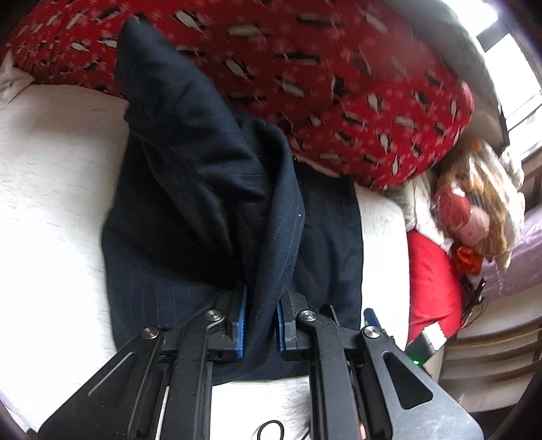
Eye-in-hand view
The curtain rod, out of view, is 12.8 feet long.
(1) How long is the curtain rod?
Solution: 12.8 feet
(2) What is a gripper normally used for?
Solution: It is used for grasping and moving objects.
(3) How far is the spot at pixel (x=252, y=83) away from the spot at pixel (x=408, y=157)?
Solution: About 12.8 inches.
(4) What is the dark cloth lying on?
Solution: A white surface
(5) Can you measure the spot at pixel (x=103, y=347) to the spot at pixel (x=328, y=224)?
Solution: About 11.4 inches.
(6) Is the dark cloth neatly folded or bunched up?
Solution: Bunched up
